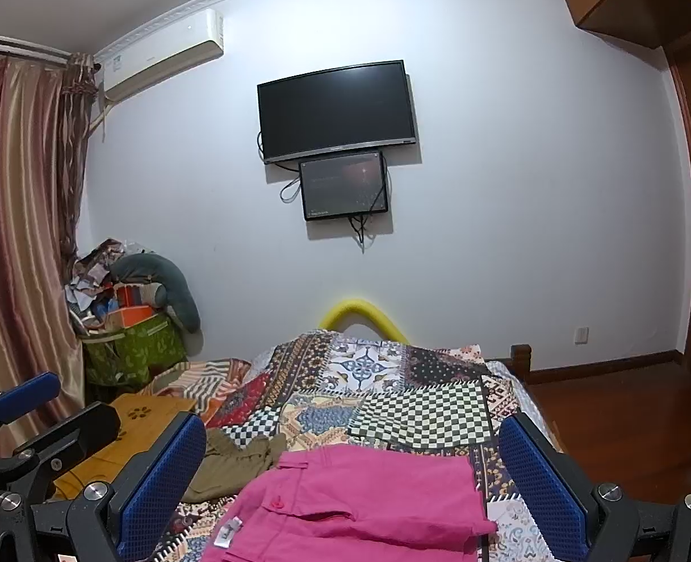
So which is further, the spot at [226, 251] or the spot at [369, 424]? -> Between the spot at [369, 424] and the spot at [226, 251], the one that lies farther from the camera is the spot at [226, 251].
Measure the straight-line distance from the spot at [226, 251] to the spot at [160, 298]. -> The direct distance between the spot at [226, 251] and the spot at [160, 298] works out to 0.44 m.
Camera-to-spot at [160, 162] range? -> The spot at [160, 162] appears at a camera distance of 1.75 m.
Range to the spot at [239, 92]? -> The camera depth at the spot at [239, 92] is 1.62 m.
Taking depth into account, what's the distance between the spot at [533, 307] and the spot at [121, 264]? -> Straight-line distance, the spot at [533, 307] to the spot at [121, 264]: 2.23 m.
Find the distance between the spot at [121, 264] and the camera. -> The distance from the camera to the spot at [121, 264] is 1.68 m.
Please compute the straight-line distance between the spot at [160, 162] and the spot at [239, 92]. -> The straight-line distance between the spot at [160, 162] and the spot at [239, 92] is 0.60 m.
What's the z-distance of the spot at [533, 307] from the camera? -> Looking through the camera, the spot at [533, 307] is about 1.60 m away.
